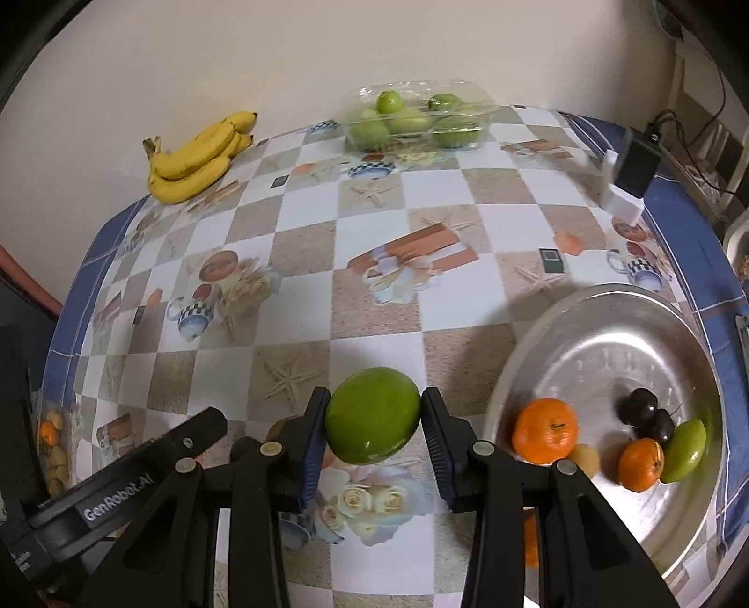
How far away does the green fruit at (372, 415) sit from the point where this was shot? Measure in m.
About 0.097 metres
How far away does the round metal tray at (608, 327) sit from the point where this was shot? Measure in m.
About 0.162 metres
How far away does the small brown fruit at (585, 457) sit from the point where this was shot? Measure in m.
About 0.122 metres
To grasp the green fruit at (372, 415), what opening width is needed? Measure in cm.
About 3.6 centimetres
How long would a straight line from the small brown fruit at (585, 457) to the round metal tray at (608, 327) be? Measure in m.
About 0.099 metres
